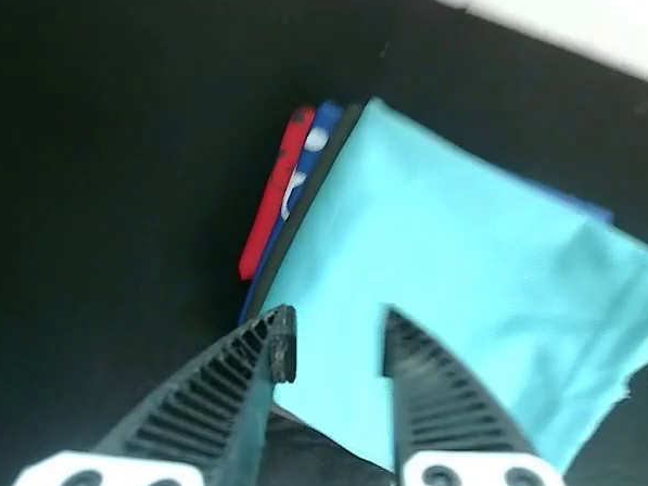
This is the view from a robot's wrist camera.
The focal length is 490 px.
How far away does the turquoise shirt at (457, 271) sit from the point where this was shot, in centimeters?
21.9
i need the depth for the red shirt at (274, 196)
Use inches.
11.1
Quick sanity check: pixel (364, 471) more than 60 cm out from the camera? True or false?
false
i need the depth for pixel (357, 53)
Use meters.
0.333
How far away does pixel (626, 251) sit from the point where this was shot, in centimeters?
21.5
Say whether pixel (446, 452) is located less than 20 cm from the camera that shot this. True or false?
true
